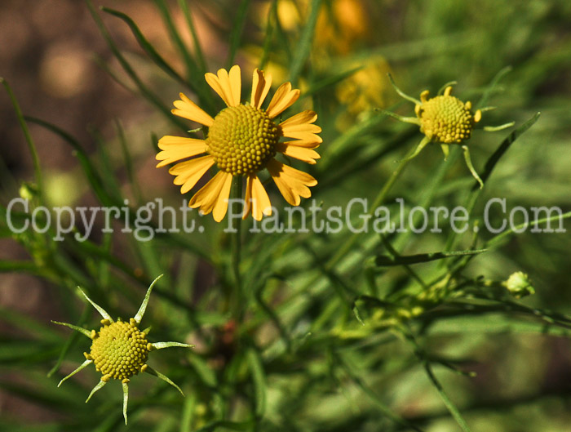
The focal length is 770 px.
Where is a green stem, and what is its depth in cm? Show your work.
Location: (236, 246)
Edge pixels: (235, 175), (236, 319)
Apparent size = √((236 - 235)² + (319 - 175)²) = 144 px
True size ≈ 2.0 cm
Distance = focal length · true size / apparent size = 770 · 2.0 / 144 = 10.7 cm
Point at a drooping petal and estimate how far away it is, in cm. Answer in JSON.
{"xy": [178, 149], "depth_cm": 10.7}
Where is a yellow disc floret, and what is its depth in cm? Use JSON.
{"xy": [242, 140], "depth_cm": 10.4}
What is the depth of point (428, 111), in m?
0.108
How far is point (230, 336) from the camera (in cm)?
14.6
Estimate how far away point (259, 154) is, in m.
0.107
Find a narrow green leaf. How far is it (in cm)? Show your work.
Location: (421, 257)
Edge pixels: (374, 261), (485, 251)
Apparent size = √((485 - 374)² + (261 - 251)²) = 111 px
True size ≈ 1.5 cm
Distance = focal length · true size / apparent size = 770 · 1.5 / 111 = 10.4 cm
